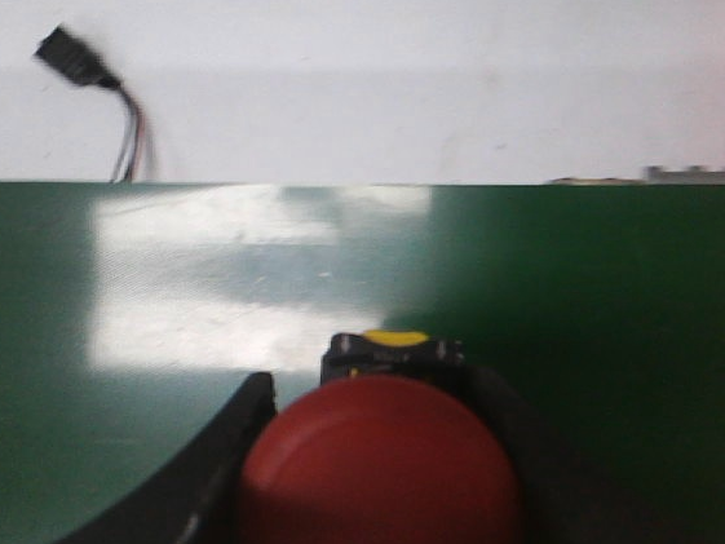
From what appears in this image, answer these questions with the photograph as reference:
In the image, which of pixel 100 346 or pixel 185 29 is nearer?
pixel 100 346

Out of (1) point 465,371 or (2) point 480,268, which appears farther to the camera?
(2) point 480,268

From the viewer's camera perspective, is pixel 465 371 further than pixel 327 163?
No

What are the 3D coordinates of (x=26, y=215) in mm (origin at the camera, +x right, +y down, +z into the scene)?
(-129, -22, 248)

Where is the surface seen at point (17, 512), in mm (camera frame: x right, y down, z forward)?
(-125, 87, 238)

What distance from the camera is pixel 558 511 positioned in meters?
0.07

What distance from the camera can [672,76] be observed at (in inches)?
11.67

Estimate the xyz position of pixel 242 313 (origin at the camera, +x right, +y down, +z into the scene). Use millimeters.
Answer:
(-44, 15, 237)

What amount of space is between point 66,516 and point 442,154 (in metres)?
0.22

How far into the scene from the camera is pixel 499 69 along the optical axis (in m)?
0.31

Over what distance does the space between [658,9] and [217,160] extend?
0.740 feet

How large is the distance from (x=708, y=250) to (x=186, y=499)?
0.677 ft

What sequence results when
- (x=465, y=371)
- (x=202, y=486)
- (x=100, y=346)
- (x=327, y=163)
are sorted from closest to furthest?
(x=202, y=486)
(x=465, y=371)
(x=100, y=346)
(x=327, y=163)

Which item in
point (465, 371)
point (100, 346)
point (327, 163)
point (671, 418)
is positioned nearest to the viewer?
point (465, 371)

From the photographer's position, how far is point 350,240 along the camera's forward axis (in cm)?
23.5

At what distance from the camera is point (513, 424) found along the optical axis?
0.302 ft

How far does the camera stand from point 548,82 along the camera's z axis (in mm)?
304

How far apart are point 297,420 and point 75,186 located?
0.653 feet

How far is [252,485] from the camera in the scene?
0.08 metres

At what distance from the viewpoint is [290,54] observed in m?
0.32

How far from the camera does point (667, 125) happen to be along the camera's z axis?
0.29 m

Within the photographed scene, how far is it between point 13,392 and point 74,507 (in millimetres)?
48

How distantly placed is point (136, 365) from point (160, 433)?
0.087 ft
